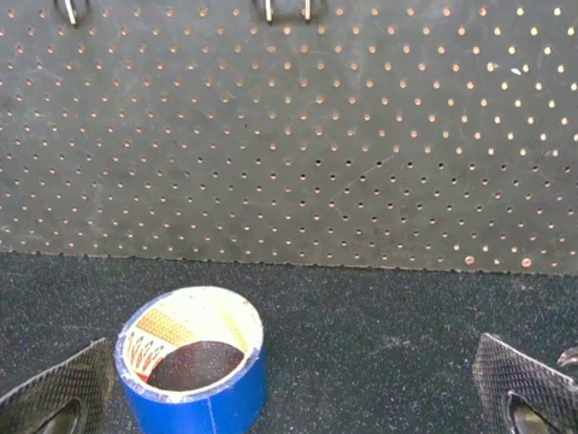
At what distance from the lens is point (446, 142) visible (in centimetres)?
31.4

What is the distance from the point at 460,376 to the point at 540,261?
154 millimetres

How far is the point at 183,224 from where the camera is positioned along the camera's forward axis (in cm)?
37.6

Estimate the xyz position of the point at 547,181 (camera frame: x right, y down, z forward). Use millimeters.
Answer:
(212, -29, 319)

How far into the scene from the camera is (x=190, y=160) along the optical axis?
0.346 metres

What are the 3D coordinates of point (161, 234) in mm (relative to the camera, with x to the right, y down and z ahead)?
(-123, 17, 384)

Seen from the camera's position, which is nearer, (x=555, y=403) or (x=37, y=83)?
(x=555, y=403)

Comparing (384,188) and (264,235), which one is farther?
(264,235)

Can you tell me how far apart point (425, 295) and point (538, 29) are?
21.7 centimetres

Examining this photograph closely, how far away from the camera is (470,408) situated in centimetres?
24.7

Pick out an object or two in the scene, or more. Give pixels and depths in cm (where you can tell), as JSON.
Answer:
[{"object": "free hook", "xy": [269, 11]}, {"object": "tape roll", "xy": [194, 361], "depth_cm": 28.6}]

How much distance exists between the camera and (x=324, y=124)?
31.8cm

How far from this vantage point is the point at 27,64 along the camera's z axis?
0.324 meters

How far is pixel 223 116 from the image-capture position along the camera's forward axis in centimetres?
32.5

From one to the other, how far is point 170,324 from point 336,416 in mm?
128

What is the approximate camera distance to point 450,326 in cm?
30.8

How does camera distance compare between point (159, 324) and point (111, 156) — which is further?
point (111, 156)

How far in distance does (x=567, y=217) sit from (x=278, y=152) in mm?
252
